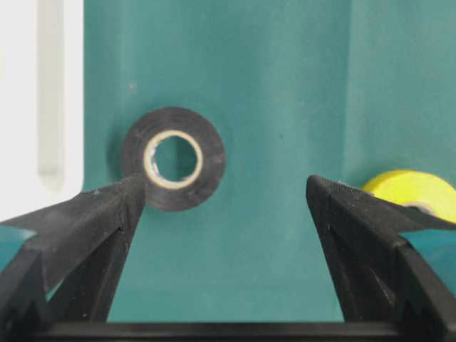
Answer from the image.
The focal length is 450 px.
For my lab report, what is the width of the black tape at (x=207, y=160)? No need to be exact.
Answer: 65 mm.
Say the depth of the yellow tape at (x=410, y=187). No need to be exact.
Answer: 290 mm.
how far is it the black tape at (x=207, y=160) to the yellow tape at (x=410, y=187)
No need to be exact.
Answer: 131 mm.
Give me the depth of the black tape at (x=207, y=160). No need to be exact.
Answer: 285 mm.
